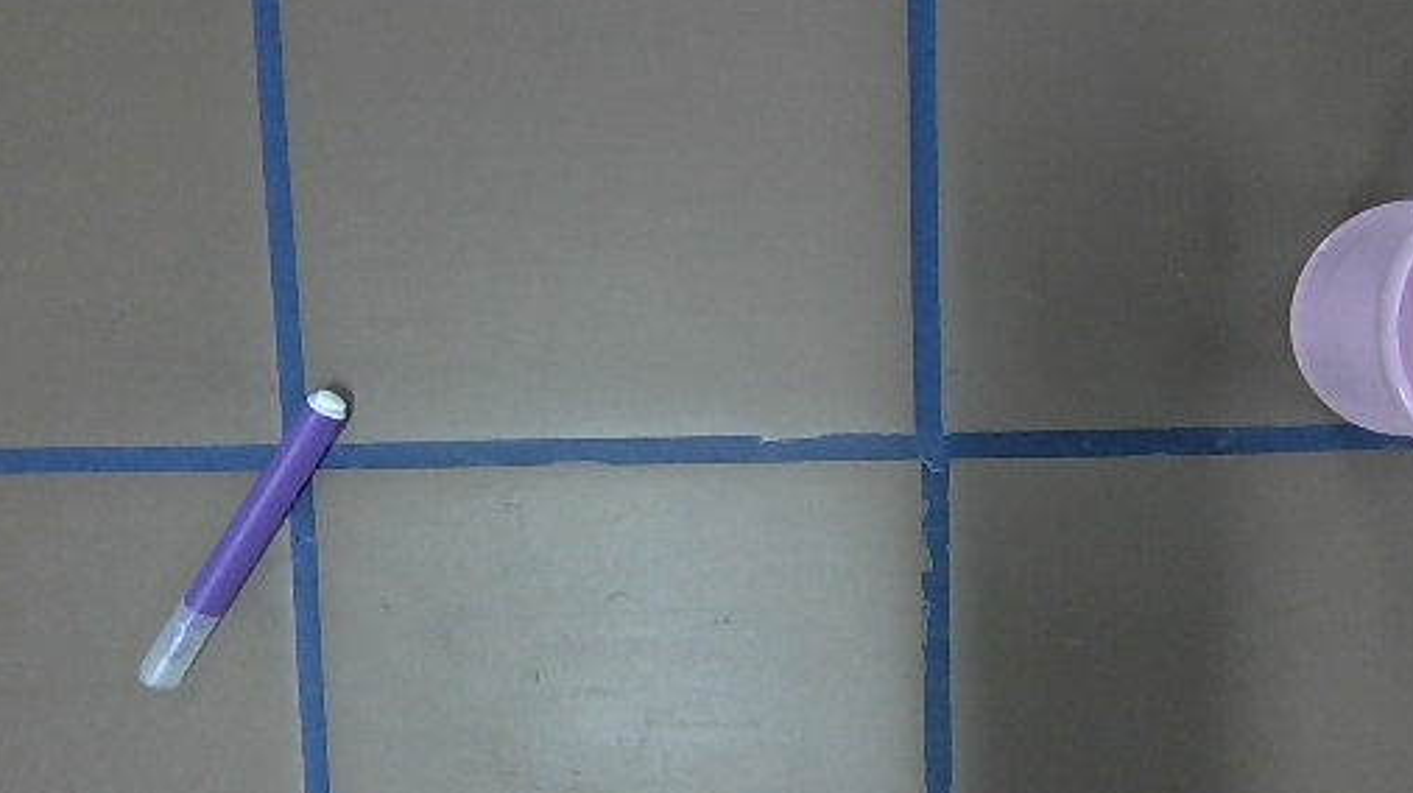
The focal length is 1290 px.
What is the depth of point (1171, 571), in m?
0.472
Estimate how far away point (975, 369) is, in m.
0.470
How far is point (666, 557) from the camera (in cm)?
48.5
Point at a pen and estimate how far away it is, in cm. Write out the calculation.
Location: (319, 420)
Endpoints: (151, 688), (337, 393)
Size in the image = √((337 − 151)² + (688 − 393)²) = 349 px
True size ≈ 13.7 cm
Depth = focal length × true size ÷ size in the image = 1290 × 13.7 ÷ 349 = 50.6 cm
